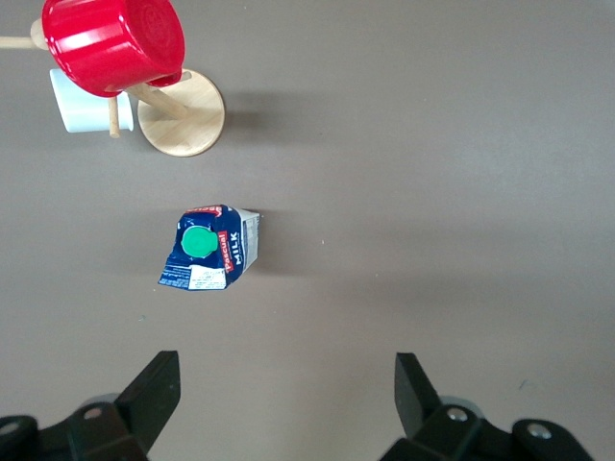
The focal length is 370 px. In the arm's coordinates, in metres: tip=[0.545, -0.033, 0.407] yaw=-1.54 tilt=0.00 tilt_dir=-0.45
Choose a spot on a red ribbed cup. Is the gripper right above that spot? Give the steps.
Red ribbed cup: at (114, 43)
Spot straight below the gripper: (304, 251)
Gap right in the picture ≈ -0.121 m
Gap up in the picture ≈ 0.190 m
Picture right, in the arm's axes = (cos(yaw), sin(yaw)) = (cos(-1.54), sin(-1.54)) = (0.031, -1.000)
Picture up, in the arm's axes = (-sin(yaw), cos(yaw)) = (1.000, 0.031)
Move = gap right × picture right + gap up × picture up = -0.121 × (0.031, -1.000) + 0.190 × (1.000, 0.031) = (0.186, 0.127) m
Goal = tip + move = (0.545, -0.033) + (0.186, 0.127) = (0.731, 0.094) m
Distance to move = √(0.186² + 0.127²) = 0.225 m
Lined up (within 0.02 m)? 0.225 ≥ 0.02, so no
